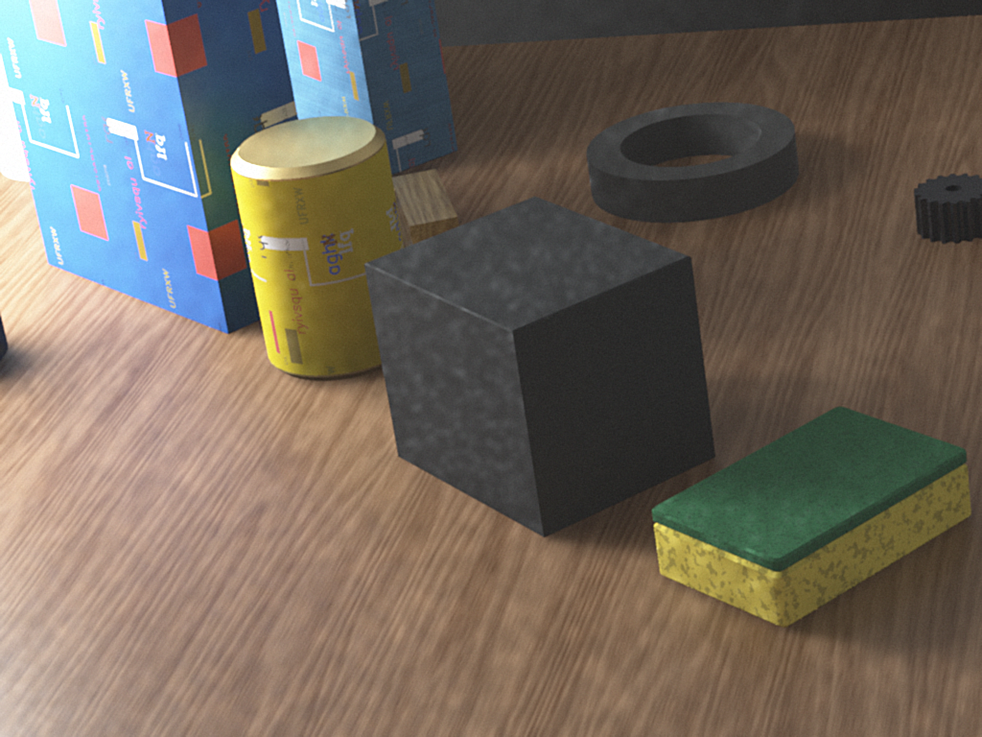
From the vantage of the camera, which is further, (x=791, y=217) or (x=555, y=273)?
(x=791, y=217)

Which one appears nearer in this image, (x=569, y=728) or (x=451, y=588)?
(x=569, y=728)

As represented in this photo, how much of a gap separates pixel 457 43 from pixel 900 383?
3.052ft

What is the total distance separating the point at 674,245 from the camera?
1399mm

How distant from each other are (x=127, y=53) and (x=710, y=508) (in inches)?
17.03

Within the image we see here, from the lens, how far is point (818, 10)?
2.011 metres

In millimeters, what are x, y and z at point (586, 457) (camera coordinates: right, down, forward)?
(40, 37, 1138)

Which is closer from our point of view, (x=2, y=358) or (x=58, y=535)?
(x=58, y=535)

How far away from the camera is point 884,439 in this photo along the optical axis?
110.7 cm

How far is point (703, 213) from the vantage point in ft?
4.664

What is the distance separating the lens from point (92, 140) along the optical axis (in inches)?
55.37

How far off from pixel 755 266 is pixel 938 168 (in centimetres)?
14.3

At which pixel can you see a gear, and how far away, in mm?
[949, 208], 1345 mm

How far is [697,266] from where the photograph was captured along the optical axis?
137.1 cm

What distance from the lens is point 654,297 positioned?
1.135 meters

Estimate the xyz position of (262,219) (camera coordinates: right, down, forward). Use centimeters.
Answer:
(-10.7, -7.0, 127.8)

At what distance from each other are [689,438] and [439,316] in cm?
12.0

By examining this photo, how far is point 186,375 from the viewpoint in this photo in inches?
52.71
